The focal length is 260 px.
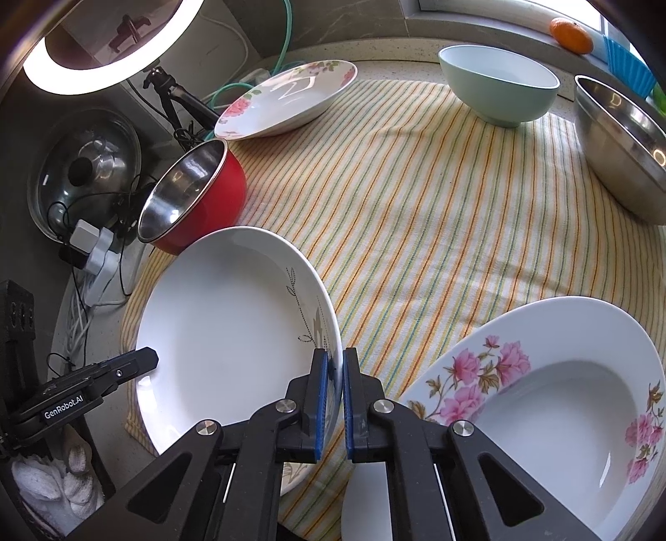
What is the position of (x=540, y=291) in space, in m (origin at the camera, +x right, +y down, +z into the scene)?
(0.118, 0.001, 0.113)

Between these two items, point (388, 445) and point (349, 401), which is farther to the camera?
point (349, 401)

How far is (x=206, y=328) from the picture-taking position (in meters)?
0.172

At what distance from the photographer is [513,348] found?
0.089m

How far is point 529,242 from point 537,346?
71mm

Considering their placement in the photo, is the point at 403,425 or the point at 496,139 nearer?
the point at 403,425

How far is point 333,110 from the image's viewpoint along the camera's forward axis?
225 millimetres

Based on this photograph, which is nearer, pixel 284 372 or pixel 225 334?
pixel 284 372

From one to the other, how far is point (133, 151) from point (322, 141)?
0.497m

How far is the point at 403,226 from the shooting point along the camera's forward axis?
0.504ft

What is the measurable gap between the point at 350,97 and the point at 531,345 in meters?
0.285

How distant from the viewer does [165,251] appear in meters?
0.174

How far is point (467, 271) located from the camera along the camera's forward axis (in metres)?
0.132

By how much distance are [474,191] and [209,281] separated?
197 mm

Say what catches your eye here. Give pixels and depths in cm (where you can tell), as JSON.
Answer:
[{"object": "striped cloth", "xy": [437, 200], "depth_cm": 15.0}, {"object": "floral plate", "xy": [554, 400]}, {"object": "pale green bowl", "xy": [500, 90]}]

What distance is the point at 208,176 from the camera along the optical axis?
8.12 inches

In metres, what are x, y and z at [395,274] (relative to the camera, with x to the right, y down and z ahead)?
(0.035, -0.009, 0.145)

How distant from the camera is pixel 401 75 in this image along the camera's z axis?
0.906 feet
